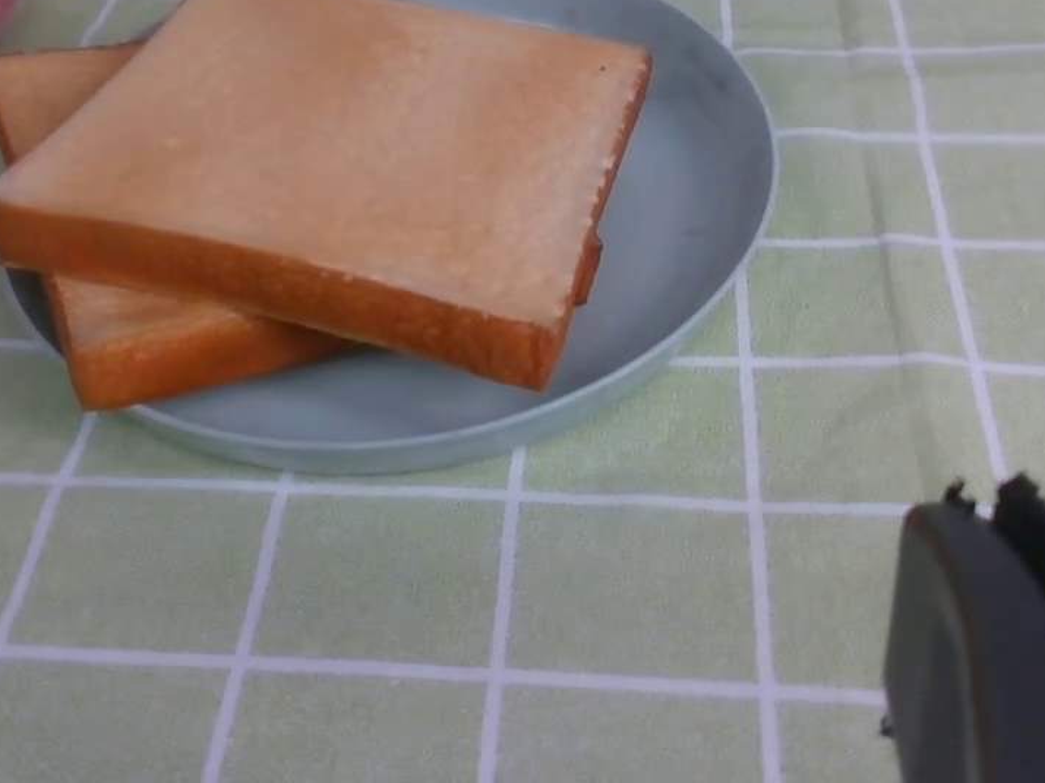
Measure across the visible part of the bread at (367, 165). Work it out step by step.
Physical size ≈ 11.5 cm
Opposite edges: (90, 99), (595, 220)
Size in the image = √((595 - 90)² + (220 - 99)²) = 519 px
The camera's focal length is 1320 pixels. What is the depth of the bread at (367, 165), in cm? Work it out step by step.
Depth = focal length · physical size / size in the image = 1320 · 11.5 / 519 = 29.2 cm
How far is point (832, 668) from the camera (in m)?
0.238
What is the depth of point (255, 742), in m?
0.237
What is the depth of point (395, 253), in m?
0.264
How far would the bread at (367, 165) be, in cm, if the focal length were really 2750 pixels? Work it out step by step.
Depth = focal length · physical size / size in the image = 2750 · 11.5 / 519 = 60.9 cm
